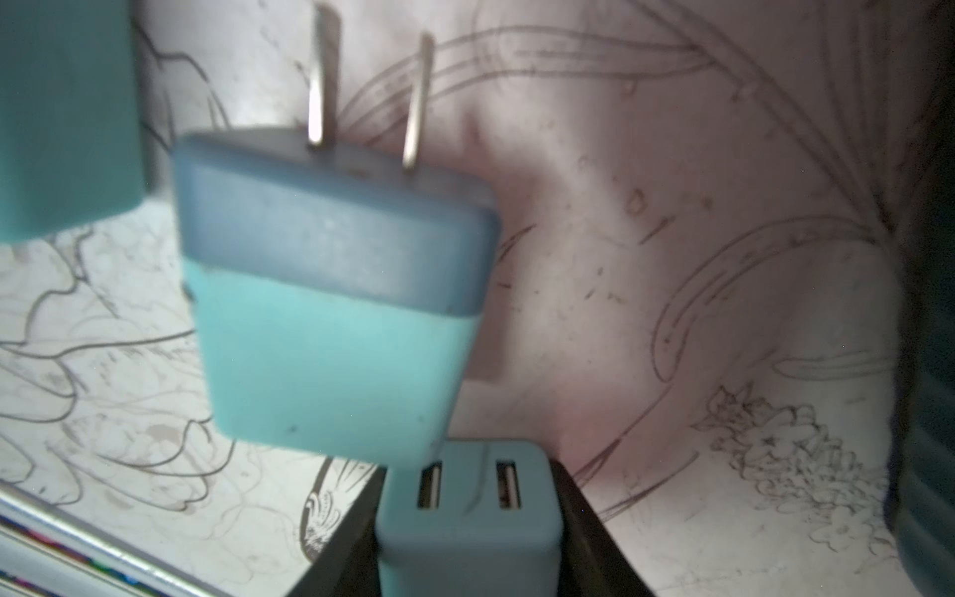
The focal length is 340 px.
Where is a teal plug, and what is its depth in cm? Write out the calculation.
Position in the image: (466, 517)
Edges: (376, 518), (563, 518)
Span in pixels = 563 - 376 = 187 px
True span ~ 4.0 cm
Depth = focal length * true span / span in pixels = 340 * 4.0 / 187 = 7.3 cm
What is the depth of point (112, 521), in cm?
10.3
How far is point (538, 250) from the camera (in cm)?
6.9
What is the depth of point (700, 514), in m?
0.103
